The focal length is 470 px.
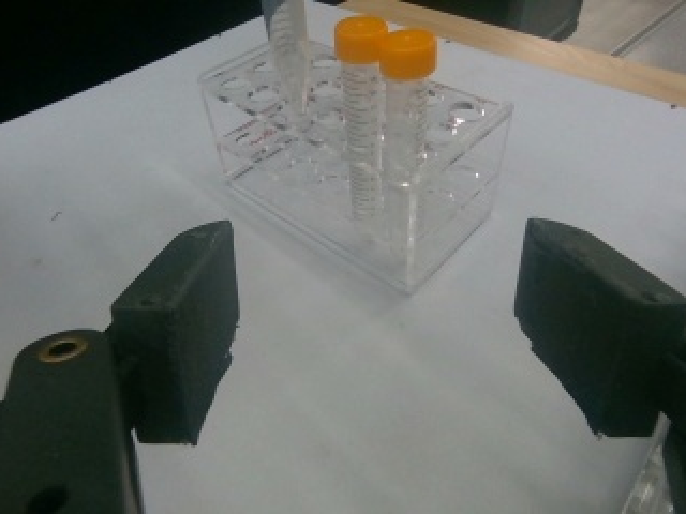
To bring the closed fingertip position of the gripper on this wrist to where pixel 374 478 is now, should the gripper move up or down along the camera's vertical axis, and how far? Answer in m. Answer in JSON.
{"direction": "down", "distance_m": 0.080}

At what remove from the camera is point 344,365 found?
216 mm

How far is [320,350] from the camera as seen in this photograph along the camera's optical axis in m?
0.223

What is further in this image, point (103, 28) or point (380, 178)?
point (103, 28)

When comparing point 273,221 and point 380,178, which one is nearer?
point 380,178

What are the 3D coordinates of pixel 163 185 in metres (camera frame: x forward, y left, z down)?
(0.317, 0.122, -0.049)

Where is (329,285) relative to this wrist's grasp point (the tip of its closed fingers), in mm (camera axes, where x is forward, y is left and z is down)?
(137, 17, 9)

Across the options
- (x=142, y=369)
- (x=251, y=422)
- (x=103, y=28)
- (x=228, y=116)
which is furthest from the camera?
(x=103, y=28)

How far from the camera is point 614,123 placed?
0.334m

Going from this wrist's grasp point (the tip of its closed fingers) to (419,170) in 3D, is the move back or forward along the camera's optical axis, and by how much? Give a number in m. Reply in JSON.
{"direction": "forward", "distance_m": 0.083}

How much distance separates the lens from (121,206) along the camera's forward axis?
30.4 centimetres

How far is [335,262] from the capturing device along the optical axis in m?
0.260

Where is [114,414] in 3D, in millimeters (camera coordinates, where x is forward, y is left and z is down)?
(57, 28, 19)

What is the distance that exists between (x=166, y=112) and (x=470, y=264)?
281 mm

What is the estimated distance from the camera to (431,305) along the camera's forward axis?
23.7cm

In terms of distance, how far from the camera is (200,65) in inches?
17.33

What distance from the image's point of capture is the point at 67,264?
0.892ft

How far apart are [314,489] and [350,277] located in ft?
0.355

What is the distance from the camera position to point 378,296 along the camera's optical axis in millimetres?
242

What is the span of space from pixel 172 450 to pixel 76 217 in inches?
7.14

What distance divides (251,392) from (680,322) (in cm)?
17.5

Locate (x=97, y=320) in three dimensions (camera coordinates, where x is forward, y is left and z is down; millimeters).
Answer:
(242, 128, 33)

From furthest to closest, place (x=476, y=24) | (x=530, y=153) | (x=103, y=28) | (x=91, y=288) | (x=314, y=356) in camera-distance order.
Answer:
(x=103, y=28) > (x=476, y=24) > (x=530, y=153) > (x=91, y=288) > (x=314, y=356)

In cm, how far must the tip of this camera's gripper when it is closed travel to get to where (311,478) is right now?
11.0

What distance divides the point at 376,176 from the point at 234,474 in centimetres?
13.8

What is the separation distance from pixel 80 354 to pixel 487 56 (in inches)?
17.08
